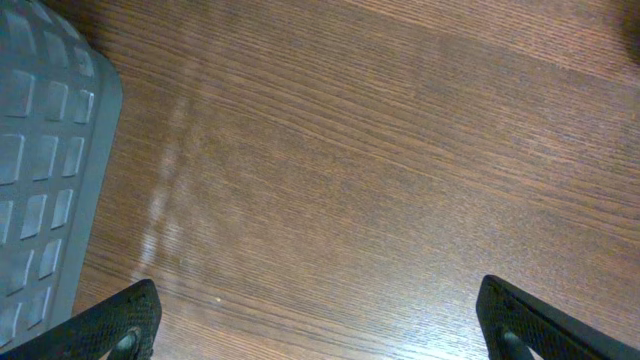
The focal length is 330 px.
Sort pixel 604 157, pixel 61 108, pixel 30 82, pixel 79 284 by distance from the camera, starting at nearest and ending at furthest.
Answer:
pixel 30 82 < pixel 61 108 < pixel 604 157 < pixel 79 284

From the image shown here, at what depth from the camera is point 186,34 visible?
26.0 cm

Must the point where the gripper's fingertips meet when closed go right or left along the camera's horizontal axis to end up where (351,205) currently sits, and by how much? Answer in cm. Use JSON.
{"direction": "right", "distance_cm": 2.5}

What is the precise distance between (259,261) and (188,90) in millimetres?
151

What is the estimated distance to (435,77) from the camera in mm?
248

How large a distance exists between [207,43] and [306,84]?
8.7 cm

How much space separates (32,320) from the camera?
22.7 cm

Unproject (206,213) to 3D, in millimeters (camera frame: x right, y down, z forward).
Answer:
(-94, 27, 268)

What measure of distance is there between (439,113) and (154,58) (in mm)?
233

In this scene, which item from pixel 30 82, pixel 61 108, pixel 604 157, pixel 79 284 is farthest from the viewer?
pixel 79 284

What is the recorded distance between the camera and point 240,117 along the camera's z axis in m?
0.261

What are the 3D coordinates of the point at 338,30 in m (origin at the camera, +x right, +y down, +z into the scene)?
(0.014, -0.117, 0.252)

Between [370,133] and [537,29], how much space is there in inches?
5.74

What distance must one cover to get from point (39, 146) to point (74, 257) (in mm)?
117

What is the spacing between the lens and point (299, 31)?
0.832ft

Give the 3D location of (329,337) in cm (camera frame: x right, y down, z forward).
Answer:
(0.7, 12.9, 26.6)

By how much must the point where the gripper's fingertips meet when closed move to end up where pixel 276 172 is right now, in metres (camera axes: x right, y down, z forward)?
(-0.034, -0.040, 0.166)

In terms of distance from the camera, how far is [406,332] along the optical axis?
0.261 meters

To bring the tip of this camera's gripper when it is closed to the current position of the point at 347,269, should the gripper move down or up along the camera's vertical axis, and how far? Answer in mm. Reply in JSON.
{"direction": "down", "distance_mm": 38}

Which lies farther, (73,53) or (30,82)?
(73,53)

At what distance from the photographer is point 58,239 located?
232 mm

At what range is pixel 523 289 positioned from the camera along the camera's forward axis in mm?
253

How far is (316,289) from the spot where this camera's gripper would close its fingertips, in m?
0.178

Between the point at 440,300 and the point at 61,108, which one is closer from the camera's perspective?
the point at 61,108

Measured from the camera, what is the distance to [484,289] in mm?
92

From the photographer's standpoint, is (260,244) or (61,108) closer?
(61,108)

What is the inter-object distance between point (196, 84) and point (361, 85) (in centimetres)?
13.3
